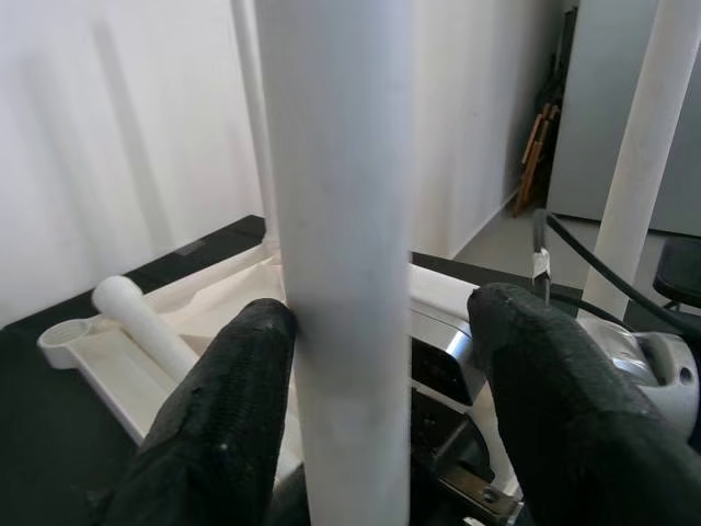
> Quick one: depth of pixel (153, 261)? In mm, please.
792 mm
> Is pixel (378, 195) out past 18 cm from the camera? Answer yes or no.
No
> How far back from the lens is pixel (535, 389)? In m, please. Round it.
0.07 m
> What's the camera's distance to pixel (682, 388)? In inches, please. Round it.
9 in
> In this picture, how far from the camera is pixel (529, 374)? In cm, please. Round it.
7 cm
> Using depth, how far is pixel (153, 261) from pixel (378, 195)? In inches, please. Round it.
31 in
